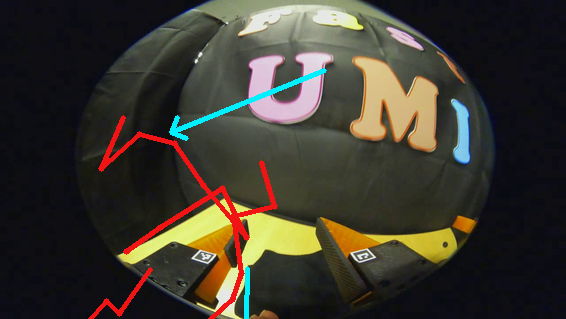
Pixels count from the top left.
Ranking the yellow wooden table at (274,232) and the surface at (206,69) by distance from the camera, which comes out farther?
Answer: the surface at (206,69)
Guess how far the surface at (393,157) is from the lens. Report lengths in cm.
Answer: 32.4 centimeters
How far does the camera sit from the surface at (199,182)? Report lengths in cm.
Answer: 54.9 centimeters
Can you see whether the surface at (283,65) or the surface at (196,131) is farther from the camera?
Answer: the surface at (196,131)
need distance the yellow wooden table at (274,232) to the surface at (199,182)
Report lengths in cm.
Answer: 42.2 centimeters
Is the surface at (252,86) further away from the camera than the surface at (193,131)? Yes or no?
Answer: no
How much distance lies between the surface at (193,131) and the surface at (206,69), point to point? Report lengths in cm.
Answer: 36.0 centimeters
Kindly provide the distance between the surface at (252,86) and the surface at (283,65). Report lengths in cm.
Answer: 13.8 centimeters
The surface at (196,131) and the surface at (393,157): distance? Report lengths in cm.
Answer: 73.6 centimeters
